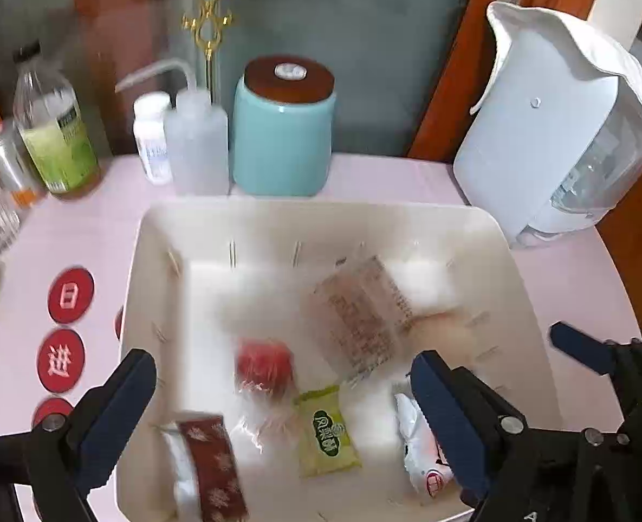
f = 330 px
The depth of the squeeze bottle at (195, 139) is 27 cm.
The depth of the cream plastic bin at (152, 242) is 23 cm.
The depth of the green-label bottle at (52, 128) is 23 cm.
